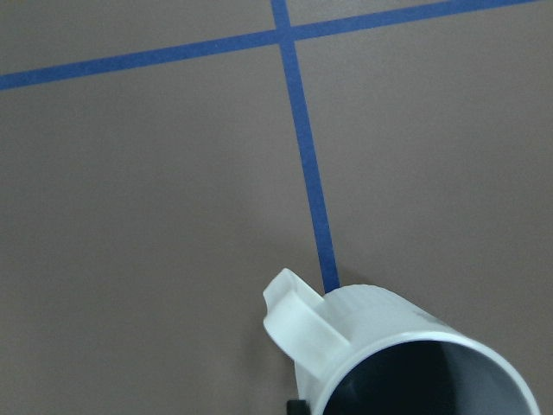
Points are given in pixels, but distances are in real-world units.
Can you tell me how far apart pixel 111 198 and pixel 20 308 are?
8.4cm

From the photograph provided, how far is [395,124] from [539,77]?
10.2cm

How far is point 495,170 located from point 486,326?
97 mm

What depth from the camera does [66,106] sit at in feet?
0.828

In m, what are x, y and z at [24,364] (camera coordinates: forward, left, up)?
(0.236, 0.150, -0.094)

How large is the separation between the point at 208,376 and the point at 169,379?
0.076 ft

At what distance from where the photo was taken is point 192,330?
0.240 m

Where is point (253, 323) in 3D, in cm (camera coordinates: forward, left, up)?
(24.1, 1.4, -7.1)

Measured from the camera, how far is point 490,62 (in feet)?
0.855

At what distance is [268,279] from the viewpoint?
0.245m

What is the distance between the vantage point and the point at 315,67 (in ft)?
0.847

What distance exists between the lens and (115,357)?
0.238m

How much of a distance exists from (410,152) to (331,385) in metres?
0.159

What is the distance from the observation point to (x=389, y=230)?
0.249 metres

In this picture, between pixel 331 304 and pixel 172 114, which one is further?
pixel 172 114

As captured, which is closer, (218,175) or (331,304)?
(331,304)

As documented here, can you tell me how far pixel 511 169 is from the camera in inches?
9.99

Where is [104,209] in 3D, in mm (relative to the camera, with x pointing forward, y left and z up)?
(246, 107, -2)

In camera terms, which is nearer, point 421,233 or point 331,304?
point 331,304

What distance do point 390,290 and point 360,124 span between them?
105mm

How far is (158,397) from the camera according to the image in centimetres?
23.6
